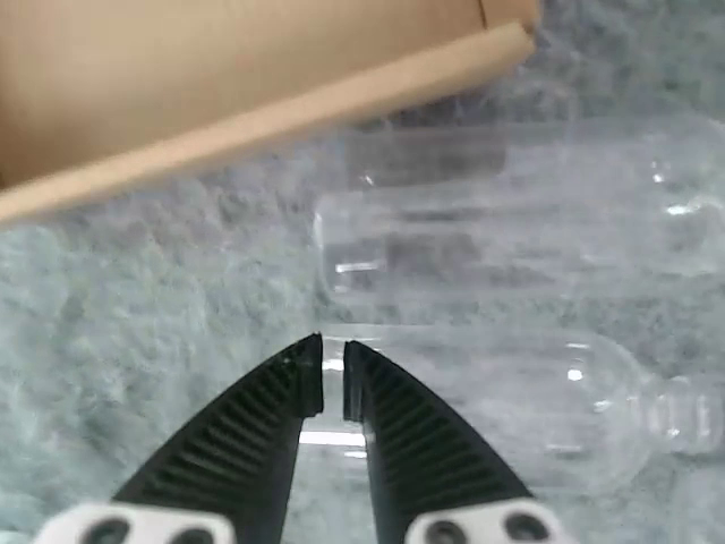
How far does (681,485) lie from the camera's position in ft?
0.527

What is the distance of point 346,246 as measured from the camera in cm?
15.8

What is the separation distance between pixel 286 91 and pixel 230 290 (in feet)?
0.214

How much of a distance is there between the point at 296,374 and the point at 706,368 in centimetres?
12.1

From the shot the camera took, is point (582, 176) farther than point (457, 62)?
Yes

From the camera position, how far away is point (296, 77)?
0.488ft

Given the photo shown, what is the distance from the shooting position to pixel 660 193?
0.464ft

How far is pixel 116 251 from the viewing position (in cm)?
17.1

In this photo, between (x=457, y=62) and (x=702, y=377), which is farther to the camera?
(x=702, y=377)

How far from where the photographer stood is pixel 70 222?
17.1 cm

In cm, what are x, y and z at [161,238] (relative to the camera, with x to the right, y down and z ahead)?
(-6.9, -1.1, 16.7)

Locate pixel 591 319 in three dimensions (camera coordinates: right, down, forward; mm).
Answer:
(65, 14, 152)

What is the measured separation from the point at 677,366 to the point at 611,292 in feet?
0.100

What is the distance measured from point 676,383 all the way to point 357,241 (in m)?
0.105

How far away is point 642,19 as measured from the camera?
13.3 cm

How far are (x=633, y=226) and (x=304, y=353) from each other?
3.86 inches

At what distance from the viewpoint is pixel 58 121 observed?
163 mm

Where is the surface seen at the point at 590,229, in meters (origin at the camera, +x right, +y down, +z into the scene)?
(0.062, -0.012, 0.146)

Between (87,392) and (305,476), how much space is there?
0.277ft

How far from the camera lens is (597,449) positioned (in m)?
0.162
